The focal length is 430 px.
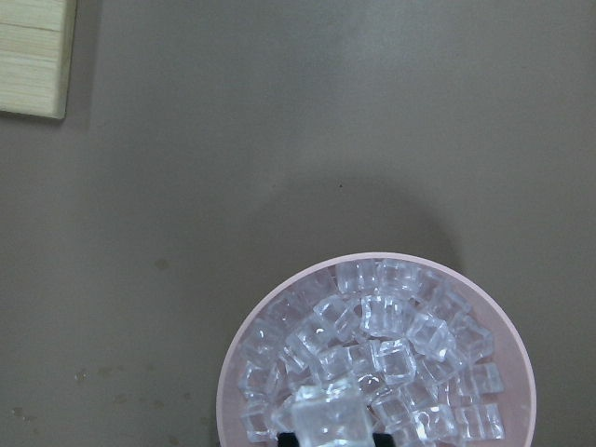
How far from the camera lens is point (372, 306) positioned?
0.962 ft

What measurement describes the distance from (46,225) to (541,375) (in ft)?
1.422

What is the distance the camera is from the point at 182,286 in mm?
360

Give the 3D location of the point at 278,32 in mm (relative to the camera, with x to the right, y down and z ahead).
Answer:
(-16, -151, 342)

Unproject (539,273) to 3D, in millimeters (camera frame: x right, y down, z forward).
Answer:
(199, 42, 356)

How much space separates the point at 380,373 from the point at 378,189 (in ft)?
0.466

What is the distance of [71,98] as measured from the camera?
347 mm

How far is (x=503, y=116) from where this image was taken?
346mm

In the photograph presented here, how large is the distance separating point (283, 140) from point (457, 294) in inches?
6.93

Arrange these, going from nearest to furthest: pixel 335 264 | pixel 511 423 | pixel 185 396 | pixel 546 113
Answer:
pixel 335 264, pixel 511 423, pixel 546 113, pixel 185 396

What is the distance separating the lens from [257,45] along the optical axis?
1.124 feet

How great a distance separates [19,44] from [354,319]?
0.327 metres

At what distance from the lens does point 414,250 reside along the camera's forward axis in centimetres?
35.5

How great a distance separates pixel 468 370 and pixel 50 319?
334 mm

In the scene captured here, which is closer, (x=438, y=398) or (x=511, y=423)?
(x=511, y=423)

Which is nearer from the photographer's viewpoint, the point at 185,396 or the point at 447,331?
the point at 447,331

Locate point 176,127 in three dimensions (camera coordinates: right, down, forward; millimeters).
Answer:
(-99, -77, 349)

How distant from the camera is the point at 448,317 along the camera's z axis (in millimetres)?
296

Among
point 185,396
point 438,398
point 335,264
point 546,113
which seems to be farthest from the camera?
point 185,396

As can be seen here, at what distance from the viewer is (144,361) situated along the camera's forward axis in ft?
1.198

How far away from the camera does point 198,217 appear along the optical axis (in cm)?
35.5

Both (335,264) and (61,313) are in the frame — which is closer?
(335,264)

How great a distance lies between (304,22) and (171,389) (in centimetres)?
32.2
